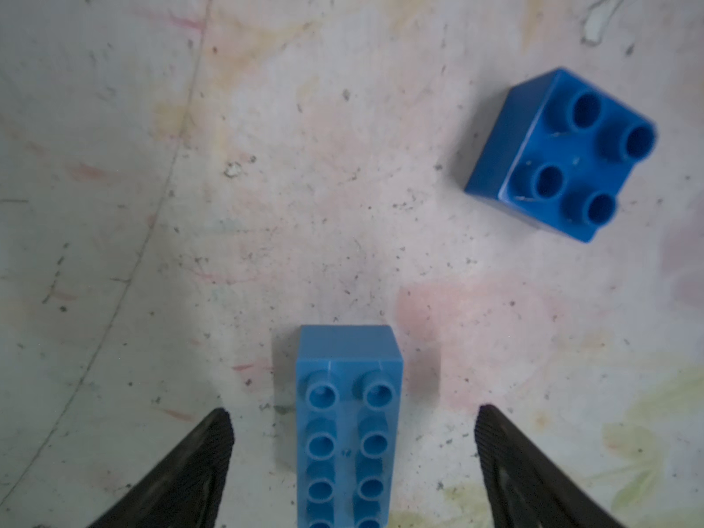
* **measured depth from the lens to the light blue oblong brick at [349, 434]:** 0.092 meters
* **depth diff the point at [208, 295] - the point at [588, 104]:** 0.028 meters
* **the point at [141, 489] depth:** 0.066 meters
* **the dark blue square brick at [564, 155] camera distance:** 0.074 meters
